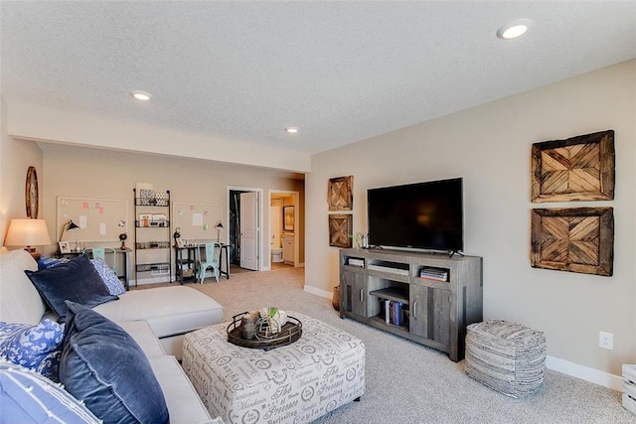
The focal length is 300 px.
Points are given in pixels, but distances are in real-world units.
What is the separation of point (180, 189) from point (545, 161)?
591cm

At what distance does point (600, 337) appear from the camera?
2275 mm

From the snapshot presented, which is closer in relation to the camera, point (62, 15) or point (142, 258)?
point (62, 15)

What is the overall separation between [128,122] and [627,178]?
184 inches

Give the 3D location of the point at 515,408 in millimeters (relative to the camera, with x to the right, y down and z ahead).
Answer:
(1313, 1310, 2004)

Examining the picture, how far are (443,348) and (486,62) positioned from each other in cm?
242

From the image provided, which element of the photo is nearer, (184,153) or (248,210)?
(184,153)

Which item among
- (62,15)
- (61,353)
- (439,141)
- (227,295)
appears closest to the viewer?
(61,353)

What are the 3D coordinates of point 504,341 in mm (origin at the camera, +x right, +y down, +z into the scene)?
(1360, 943, 2197)

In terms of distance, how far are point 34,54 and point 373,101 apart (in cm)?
262

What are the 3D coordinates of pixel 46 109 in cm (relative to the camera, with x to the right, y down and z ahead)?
(-278, -105, 308)

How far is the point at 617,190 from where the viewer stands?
2191 mm

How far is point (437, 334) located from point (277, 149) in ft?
11.2

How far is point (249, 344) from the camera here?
193 cm

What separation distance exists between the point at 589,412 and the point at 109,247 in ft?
21.4

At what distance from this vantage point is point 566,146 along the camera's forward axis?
7.92ft

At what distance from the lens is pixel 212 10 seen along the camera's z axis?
161cm

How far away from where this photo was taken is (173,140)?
3861 mm

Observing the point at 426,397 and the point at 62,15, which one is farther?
the point at 426,397

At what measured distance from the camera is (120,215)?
18.1 feet

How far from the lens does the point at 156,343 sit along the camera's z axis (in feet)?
6.51

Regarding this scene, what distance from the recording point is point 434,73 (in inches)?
92.6

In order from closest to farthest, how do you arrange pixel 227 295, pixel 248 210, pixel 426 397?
pixel 426 397 → pixel 227 295 → pixel 248 210
